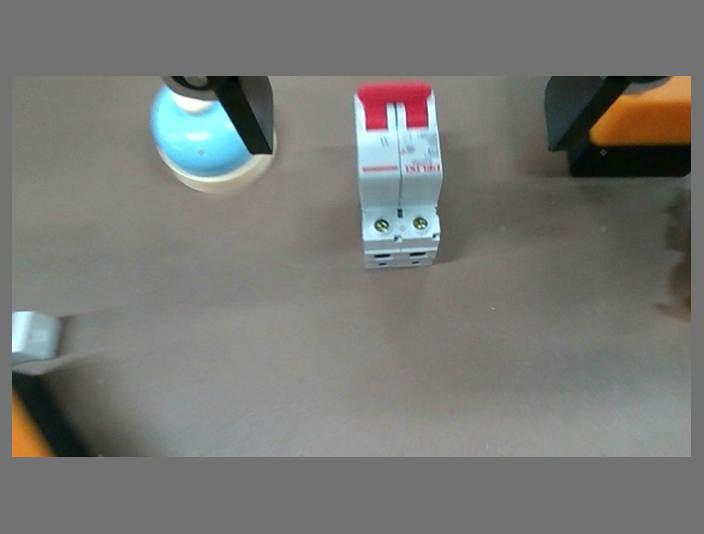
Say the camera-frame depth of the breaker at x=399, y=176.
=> 19.5 cm
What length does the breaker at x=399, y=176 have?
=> 8.8 cm
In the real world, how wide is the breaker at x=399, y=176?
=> 3.5 cm
